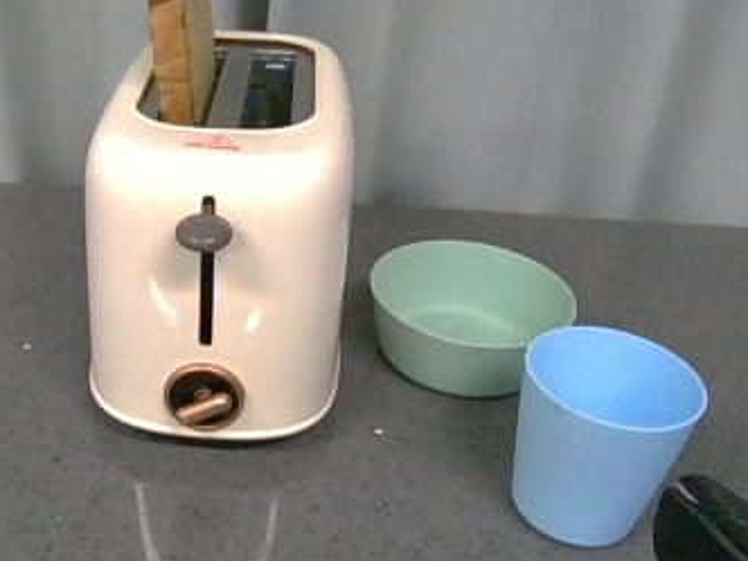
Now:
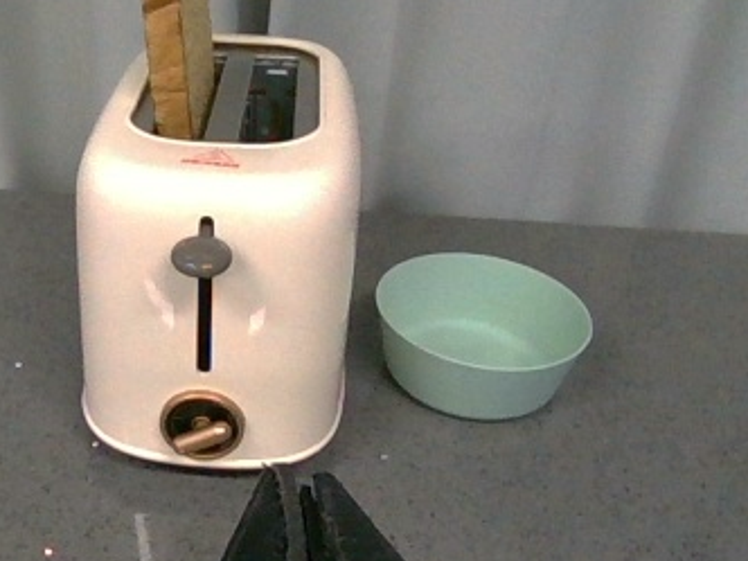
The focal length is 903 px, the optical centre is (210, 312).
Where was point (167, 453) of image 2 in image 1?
[171, 424]
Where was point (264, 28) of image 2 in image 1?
[263, 24]
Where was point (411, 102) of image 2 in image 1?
[405, 98]
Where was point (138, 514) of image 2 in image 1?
[142, 483]
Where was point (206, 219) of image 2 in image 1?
[208, 198]
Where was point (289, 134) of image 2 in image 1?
[287, 121]
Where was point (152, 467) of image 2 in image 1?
[156, 439]
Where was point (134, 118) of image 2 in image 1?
[139, 106]
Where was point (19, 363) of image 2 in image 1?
[27, 345]
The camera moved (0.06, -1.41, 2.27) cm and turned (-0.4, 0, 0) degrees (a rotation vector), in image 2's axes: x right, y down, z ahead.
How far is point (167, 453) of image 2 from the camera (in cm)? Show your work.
Same point in image 1: (171, 424)
Lens distortion: small
Without the rotation = (171, 424) rotated by (0.4, 0, 0) degrees = (171, 418)
Shift in y = 418 - 453 = -35 px
Pixels from centre = 418 - 312 = 106 px
Depth = (focal length × move down - pixels from centre × move ahead) / shift = (903 × (-1.41) - 106 × 2.27) / (-35) = (-1273.23 - 240.62) / (-35) = -1513.85 / (-35) = 43.3 cm
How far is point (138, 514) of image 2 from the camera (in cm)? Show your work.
Same point in image 1: (142, 483)
Lens distortion: small
Without the rotation = (142, 483) rotated by (0.4, 0, 0) degrees = (142, 476)
Shift in y = 476 - 514 = -38 px
Pixels from centre = 476 - 312 = 164 px
Depth = (focal length × move down - pixels from centre × move ahead) / shift = (903 × (-1.41) - 164 × 2.27) / (-38) = (-1273.23 - 372.28) / (-38) = -1645.51 / (-38) = 43.3 cm
